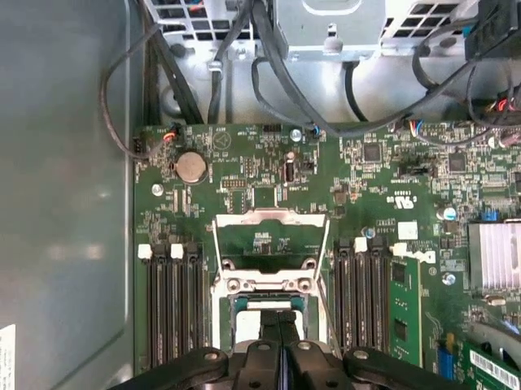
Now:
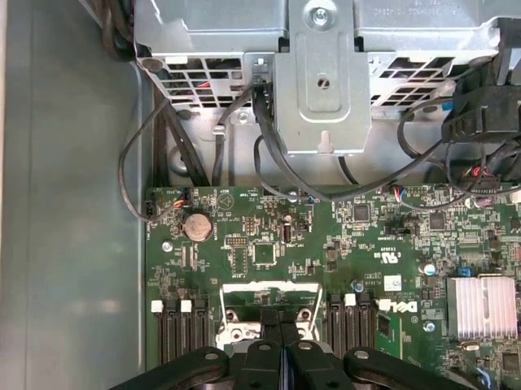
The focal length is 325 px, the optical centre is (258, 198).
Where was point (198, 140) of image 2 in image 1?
[193, 79]
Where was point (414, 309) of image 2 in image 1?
[432, 260]
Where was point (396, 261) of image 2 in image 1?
[411, 206]
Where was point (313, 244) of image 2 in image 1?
[319, 187]
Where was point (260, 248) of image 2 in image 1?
[259, 191]
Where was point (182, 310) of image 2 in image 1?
[173, 256]
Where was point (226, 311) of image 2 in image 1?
[222, 261]
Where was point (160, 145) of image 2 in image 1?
[152, 84]
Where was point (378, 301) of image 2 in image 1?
[392, 247]
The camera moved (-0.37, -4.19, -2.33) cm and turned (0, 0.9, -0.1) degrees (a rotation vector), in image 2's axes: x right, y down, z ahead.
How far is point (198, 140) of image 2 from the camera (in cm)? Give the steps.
In image 1: (193, 79)
Lens distortion: small
With the camera's turn undone = (193, 79) rotated by (0, -0.9, 0.1) degrees = (188, 78)
Shift in y = 78 - 140 = -62 px
Pixels from centre = 78 - 198 = -120 px
Depth = (focal length * move down - pixels from centre * move ahead) / shift = (325 * (-4.19) - (-120) * (-2.33)) / (-62) = (-1361.75 - 279.6) / (-62) = -1641.35 / (-62) = 26.5 cm
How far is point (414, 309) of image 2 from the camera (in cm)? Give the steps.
In image 1: (432, 260)
Lens distortion: small
With the camera's turn undone = (432, 260) rotated by (0, -0.9, 0.1) degrees = (425, 260)
Shift in y = 260 - 309 = -49 px
Pixels from centre = 260 - 198 = 62 px
Depth = (focal length * move down - pixels from centre * move ahead) / shift = (325 * (-4.19) - 62 * (-2.33)) / (-49) = (-1361.75 - (-144.46)) / (-49) = -1217.29 / (-49) = 24.8 cm
